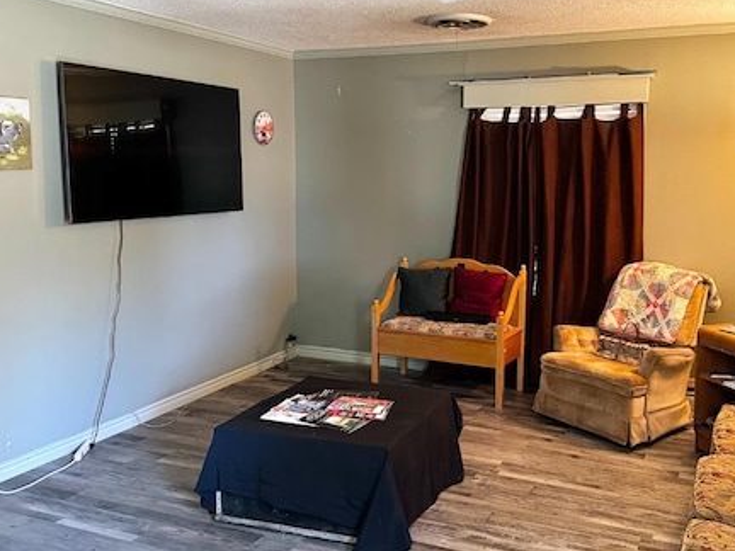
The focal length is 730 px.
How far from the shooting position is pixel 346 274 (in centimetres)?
579

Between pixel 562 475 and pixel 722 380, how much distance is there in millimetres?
1046

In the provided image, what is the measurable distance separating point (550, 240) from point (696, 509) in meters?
2.79

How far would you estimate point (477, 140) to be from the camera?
5112 millimetres

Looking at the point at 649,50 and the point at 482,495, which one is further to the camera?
the point at 649,50

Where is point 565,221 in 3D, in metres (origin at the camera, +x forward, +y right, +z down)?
(4.90, 1.36, -0.37)

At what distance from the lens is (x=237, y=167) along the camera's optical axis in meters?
5.09

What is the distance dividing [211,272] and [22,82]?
1783 millimetres

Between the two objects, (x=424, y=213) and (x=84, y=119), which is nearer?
(x=84, y=119)

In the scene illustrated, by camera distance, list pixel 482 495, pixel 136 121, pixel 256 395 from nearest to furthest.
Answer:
pixel 482 495 → pixel 136 121 → pixel 256 395

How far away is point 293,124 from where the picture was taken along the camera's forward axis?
580cm

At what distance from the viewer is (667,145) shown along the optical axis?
4637mm

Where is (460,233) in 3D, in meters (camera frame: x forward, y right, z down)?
(5.26, 0.68, -0.31)

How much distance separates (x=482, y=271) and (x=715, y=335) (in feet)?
5.57

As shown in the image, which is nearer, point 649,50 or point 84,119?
point 84,119

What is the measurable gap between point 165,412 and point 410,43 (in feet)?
9.92

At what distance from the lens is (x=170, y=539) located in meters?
3.09

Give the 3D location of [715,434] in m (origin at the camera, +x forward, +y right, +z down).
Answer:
(3.08, 1.50, 0.69)

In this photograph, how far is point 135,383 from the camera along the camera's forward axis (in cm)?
446

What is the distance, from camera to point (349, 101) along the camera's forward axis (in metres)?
5.58

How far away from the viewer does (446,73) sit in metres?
5.23

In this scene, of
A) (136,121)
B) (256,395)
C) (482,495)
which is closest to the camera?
(482,495)

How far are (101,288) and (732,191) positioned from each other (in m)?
3.89
